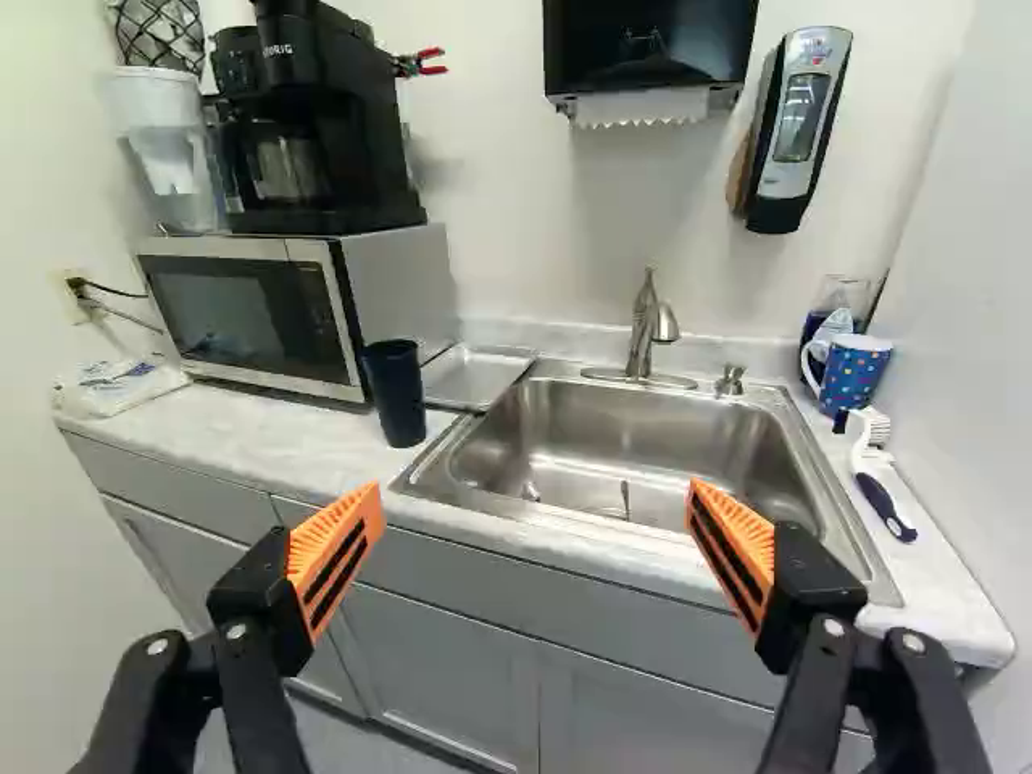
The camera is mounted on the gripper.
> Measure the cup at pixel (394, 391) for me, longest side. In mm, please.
I'd say 180 mm.
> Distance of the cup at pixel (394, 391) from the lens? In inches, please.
Depth: 23.8 in.
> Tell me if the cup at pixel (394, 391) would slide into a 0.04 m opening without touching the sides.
no
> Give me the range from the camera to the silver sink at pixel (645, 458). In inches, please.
The camera is 34.3 in from the silver sink at pixel (645, 458).
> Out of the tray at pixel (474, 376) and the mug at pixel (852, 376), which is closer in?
The mug.
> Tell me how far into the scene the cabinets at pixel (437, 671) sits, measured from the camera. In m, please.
About 0.698 m.
